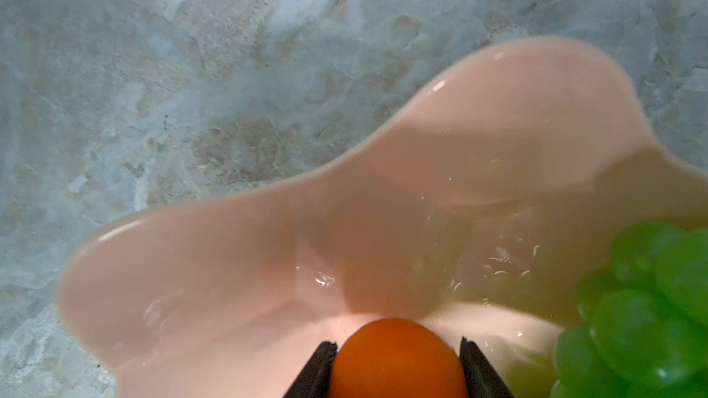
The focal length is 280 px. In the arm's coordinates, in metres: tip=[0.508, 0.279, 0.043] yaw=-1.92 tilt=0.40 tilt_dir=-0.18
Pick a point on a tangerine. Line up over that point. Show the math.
Tangerine: pixel (397, 386)
Going straight down, the gripper lands at: (392, 357)
Gap right in the picture ~ 0.003 m
Gap up in the picture ~ 0.002 m
Picture right, in the arm's axes = (cos(yaw), sin(yaw)) = (cos(-1.92), sin(-1.92)) = (-0.342, -0.940)
Picture up, in the arm's axes = (-sin(yaw), cos(yaw)) = (0.940, -0.342)
Move = gap right * picture right + gap up * picture up = 0.003 * (-0.342, -0.940) + 0.002 * (0.940, -0.342) = (0.001, -0.004) m
Goal = tip + move = (0.508, 0.279) + (0.001, -0.004) = (0.509, 0.275) m
Length of the move = sqrt(0.001**2 + (-0.004)**2) = 0.004 m
Already lined up (within 0.02 m)? 0.004 < 0.02, so yes
